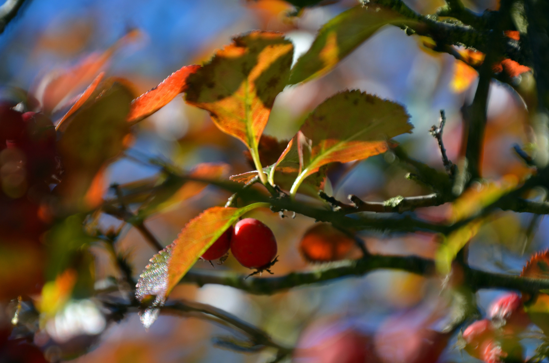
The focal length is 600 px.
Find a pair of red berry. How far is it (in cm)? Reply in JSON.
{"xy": [246, 244], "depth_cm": 15.4}
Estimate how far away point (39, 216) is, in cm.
13.3
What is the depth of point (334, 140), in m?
0.14
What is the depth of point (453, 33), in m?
0.14
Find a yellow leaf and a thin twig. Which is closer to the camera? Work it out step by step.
Yellow leaf: pixel (184, 255), depth ≈ 13.5 cm
Thin twig: pixel (229, 319), depth ≈ 17.9 cm
Depths: 13.5 < 17.9
Closer to the camera: yellow leaf
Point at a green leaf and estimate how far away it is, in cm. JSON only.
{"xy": [243, 85], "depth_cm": 14.4}
